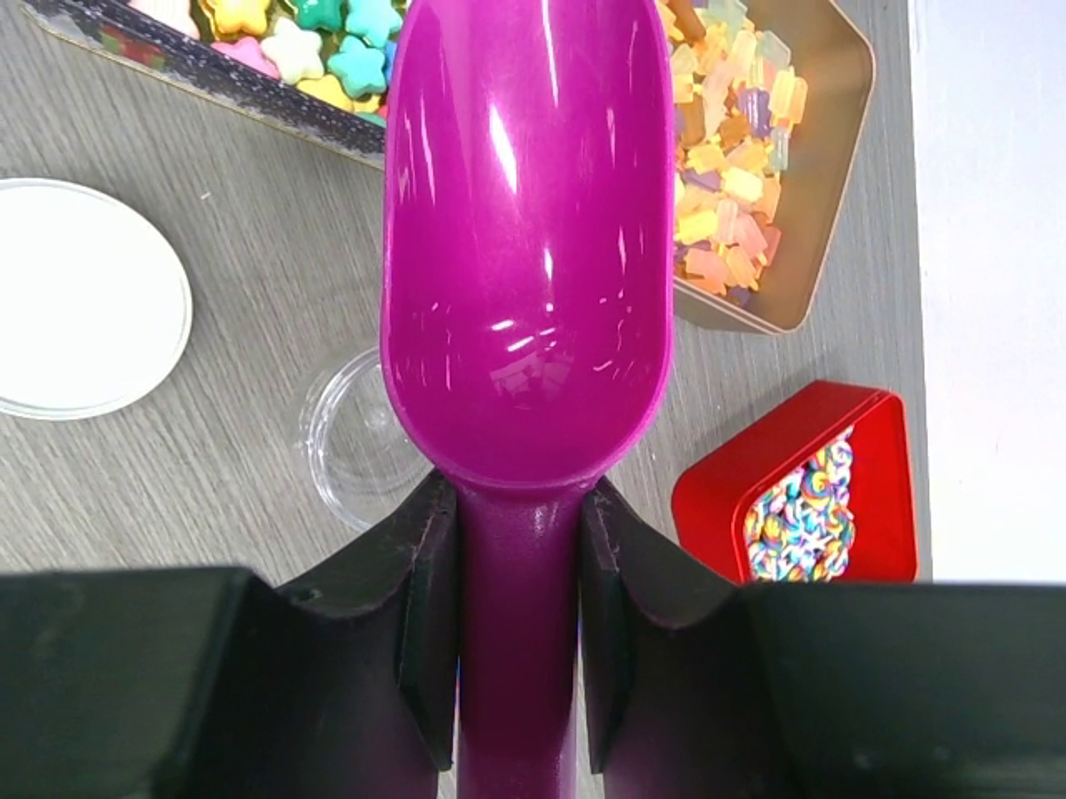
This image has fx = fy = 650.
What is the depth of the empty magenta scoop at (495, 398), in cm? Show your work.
Real size ~ 4.8 cm
Edge pixels: (389, 397), (659, 400)
Size in pixels = sqrt((659 - 389)**2 + (400 - 397)**2) = 270 px
Distance from the camera = focal length * real size / size in pixels = 650 * 4.8 / 270 = 11.6 cm
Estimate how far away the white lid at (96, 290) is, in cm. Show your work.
Real size ~ 8.3 cm
Edge pixels: (96, 192), (96, 416)
Size in pixels = 416 - 192 = 224 px
Distance from the camera = focal length * real size / size in pixels = 650 * 8.3 / 224 = 24.1 cm
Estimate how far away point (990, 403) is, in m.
0.56
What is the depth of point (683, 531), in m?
0.43
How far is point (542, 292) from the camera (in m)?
0.11
